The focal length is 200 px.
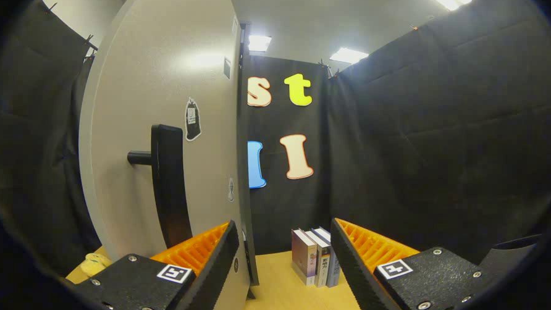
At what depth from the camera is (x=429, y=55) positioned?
61.5 centimetres

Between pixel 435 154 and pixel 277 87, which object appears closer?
pixel 435 154

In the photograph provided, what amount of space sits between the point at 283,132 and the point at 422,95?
90.9cm

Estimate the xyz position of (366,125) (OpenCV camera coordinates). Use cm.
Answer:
(53.9, -19.2, 110.2)

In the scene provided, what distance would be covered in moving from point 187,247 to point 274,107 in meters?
1.36

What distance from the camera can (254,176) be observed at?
1.25 m

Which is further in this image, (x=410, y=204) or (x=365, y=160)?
(x=365, y=160)

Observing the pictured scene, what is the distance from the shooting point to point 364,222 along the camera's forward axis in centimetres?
102.2

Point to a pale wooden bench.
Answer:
(298, 309)

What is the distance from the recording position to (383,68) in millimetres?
936

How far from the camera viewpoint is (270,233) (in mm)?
1196

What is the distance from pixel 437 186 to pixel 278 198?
0.91m

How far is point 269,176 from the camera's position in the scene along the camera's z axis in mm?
1269

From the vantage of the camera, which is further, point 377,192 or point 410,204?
point 377,192

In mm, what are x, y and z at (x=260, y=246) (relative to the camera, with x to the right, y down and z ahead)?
(-101, 672, 1167)

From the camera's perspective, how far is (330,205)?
1.24 meters

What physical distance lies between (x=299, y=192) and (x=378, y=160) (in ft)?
1.79

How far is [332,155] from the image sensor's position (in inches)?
51.69
